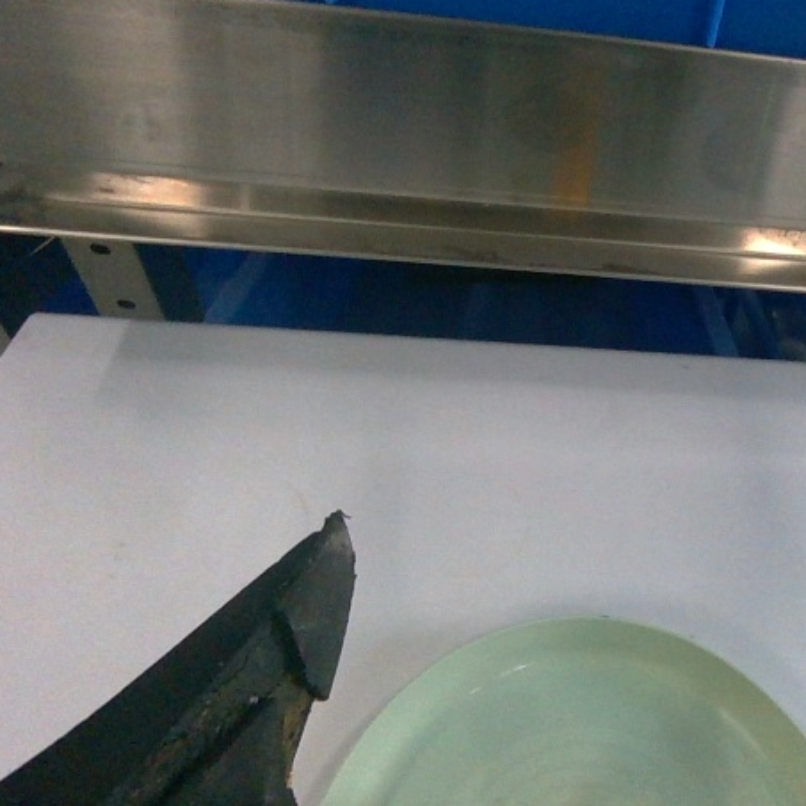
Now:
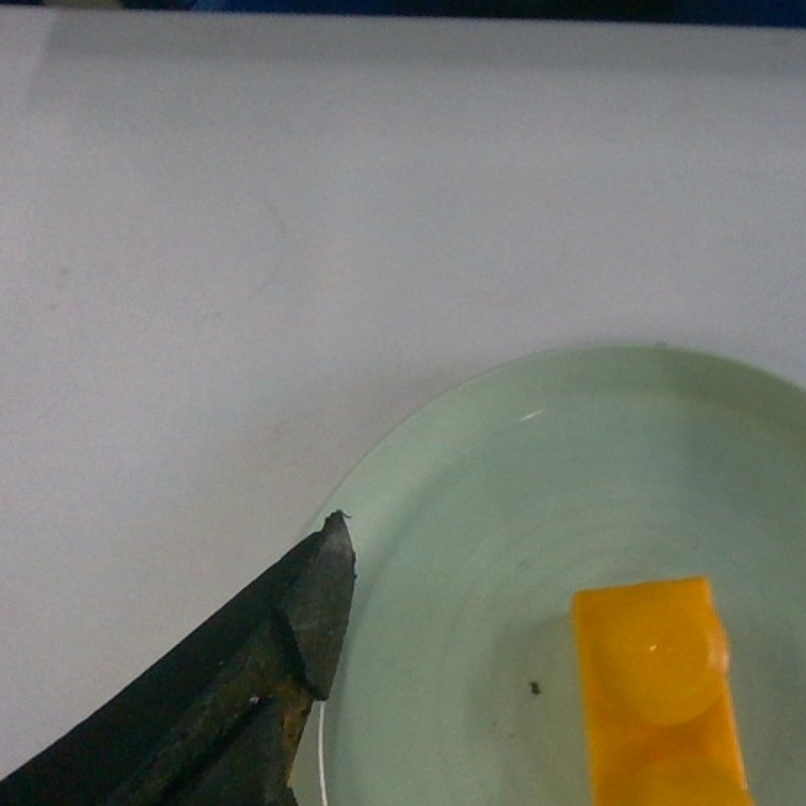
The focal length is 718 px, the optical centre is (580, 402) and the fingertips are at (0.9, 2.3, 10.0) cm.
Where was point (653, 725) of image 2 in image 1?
out of view
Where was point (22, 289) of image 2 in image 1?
[84, 559]
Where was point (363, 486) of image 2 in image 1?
[378, 734]
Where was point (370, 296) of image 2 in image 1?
[376, 567]
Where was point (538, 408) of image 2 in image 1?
[510, 667]
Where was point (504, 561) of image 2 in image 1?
[485, 797]
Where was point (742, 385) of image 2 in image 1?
[668, 651]
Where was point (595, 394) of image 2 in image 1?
[554, 655]
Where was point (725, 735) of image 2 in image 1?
out of view
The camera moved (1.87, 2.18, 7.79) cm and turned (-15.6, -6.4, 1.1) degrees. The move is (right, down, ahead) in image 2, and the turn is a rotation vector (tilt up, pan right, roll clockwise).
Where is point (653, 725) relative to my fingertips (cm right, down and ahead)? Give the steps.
Match in image 1: out of view, so can't triangulate
Estimated depth ≈ 13.4 cm
Right of the camera = (x − centre x) × depth / focal length = (653 − 580) × 13.4 / 718 = 1.4 cm
Down from the camera = (y − centre y) × depth / focal length = (725 − 402) × 13.4 / 718 = 6.0 cm
From the fingertips = (right, down, depth) − fingertips = (1.4, 6.0, 13.4) − (0.9, 2.3, 10.0) = (0.5, 3.7, 3.4) cm
Between the fingers? no
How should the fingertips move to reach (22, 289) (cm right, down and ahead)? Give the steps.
Match in image 1: (84, 559)
Lens distortion: small
With the camera's turn undone = (84, 559) rotated by (15.6, 6.4, -1.1) degrees = (205, 365)
Parallax in x = 205 − 22 = 183 px
Pixels from centre = 205 − 580 = -375 px
Depth = (focal length × move right − pixels from centre × move ahead) / parallax = (718 × 1.87 − (-375) × 7.79) / 183 = (1342.66 − (-2921.25)) / 183 = 4263.91 / 183 = 23.3 cm
Right of the camera ≈ -18.3 cm
Down from the camera ≈ -3.8 cm
From the fingertips = (right, down, depth) − fingertips = (-18.3, -3.8, 23.3) − (0.9, 2.3, 10.0) = (-19.2, -6.1, 13.3) cm
Between the fingers? no
